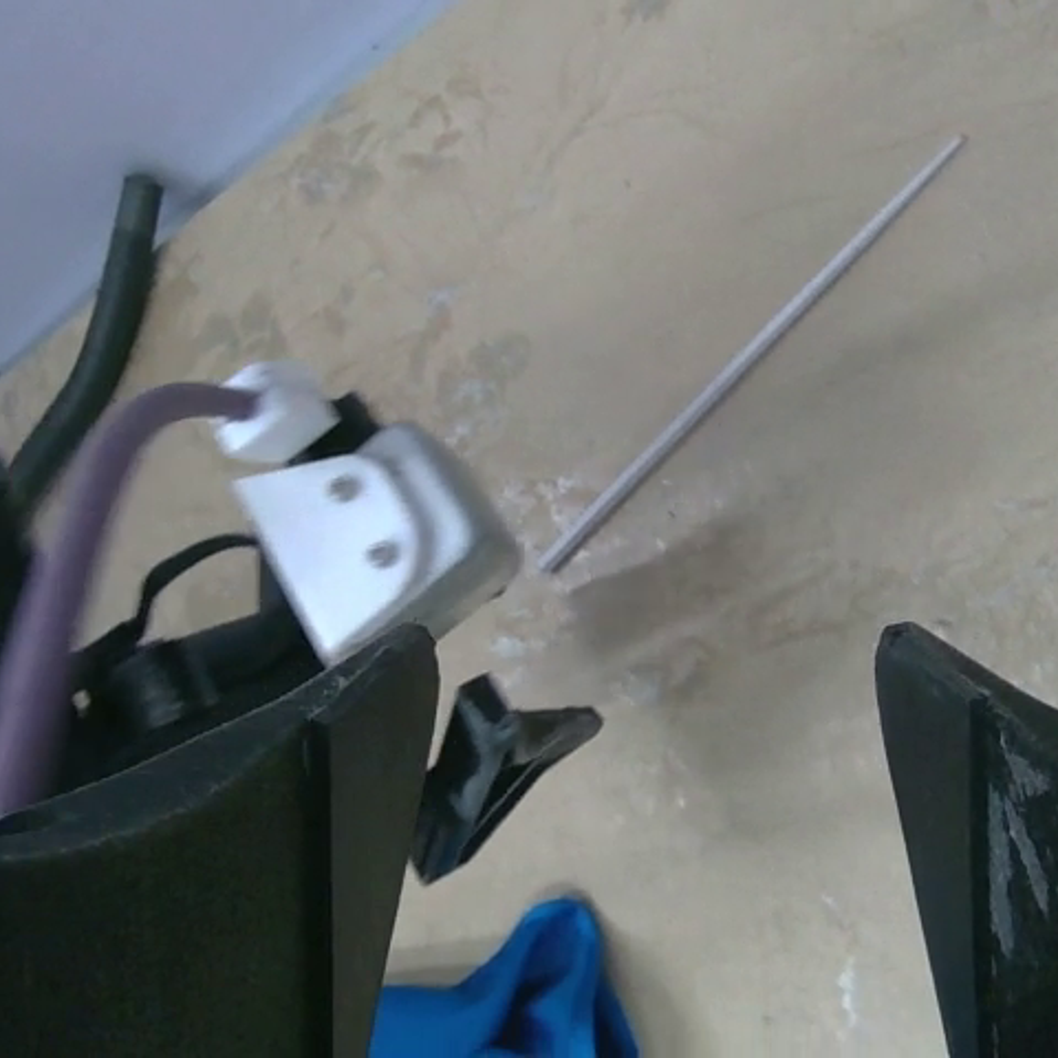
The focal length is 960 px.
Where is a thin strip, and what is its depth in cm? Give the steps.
Location: (821, 285)
Endpoints: (542, 571), (961, 139)
Apparent size = √((961 − 542)² + (571 − 139)²) = 602 px
Real size ≈ 23.3 cm
Depth = focal length × real size ÷ apparent size = 960 × 23.3 ÷ 602 = 37.2 cm
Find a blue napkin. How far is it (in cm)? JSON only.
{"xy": [534, 1008], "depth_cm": 38.0}
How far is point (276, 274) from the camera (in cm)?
52.4
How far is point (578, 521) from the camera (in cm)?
40.4
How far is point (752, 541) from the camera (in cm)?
36.5
